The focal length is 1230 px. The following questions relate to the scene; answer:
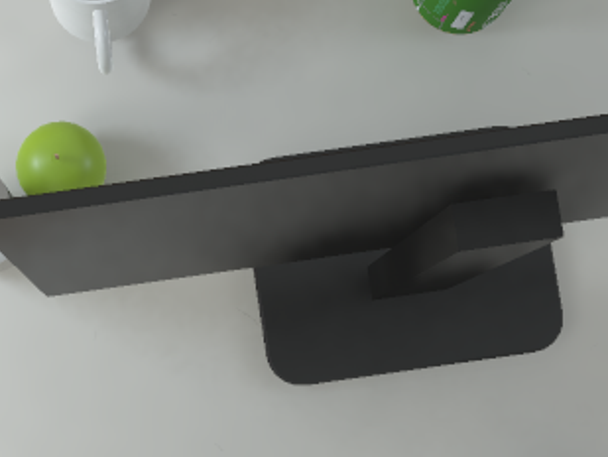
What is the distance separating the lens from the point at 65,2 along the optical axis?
33.64 inches

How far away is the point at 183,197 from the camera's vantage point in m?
0.511

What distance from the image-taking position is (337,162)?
1.666 ft

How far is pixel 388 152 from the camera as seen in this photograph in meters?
0.511

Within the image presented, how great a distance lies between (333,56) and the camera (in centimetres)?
94.6

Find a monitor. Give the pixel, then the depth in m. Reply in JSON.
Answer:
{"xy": [475, 211], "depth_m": 0.650}
